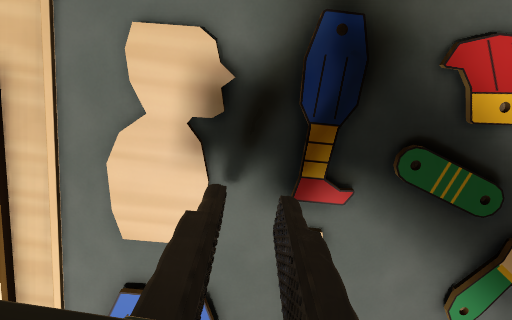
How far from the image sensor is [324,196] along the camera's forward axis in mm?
245

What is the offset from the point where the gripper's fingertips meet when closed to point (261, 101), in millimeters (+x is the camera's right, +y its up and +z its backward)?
(7, 69, -35)

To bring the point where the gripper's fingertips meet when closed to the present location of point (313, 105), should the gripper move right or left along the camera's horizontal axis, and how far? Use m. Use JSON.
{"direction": "right", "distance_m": 0.041}

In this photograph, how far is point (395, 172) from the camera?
24.6 cm

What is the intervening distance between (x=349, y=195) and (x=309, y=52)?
101mm

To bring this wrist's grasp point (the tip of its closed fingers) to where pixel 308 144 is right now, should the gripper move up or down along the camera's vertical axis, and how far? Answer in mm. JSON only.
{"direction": "up", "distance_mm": 39}

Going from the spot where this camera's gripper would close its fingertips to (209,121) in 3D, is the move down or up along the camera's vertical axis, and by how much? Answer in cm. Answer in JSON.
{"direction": "up", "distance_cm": 5.6}

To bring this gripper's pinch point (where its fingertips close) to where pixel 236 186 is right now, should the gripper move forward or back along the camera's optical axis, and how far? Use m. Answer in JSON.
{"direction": "forward", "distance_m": 0.050}

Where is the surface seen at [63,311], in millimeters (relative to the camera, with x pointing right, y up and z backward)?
(-39, -31, -71)

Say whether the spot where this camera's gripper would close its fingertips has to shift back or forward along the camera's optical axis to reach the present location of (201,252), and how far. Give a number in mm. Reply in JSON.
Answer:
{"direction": "back", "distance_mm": 81}

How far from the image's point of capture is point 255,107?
242 mm

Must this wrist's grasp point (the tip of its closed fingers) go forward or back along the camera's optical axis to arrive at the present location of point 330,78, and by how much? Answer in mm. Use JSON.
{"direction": "forward", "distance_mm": 20}

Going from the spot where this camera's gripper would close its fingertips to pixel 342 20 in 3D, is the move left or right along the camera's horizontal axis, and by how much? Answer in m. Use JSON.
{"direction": "right", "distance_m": 0.057}

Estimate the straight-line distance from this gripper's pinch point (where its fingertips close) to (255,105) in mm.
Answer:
76

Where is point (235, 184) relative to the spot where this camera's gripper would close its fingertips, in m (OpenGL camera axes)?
(-0.012, 0.011, -0.049)

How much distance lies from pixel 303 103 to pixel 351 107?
32mm

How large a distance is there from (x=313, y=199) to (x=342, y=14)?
0.122 m

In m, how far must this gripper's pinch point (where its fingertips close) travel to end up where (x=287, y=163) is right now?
0.059

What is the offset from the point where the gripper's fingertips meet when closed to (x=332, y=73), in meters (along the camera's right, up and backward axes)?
(0.053, 0.085, -0.019)

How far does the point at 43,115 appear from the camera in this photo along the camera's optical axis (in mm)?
251
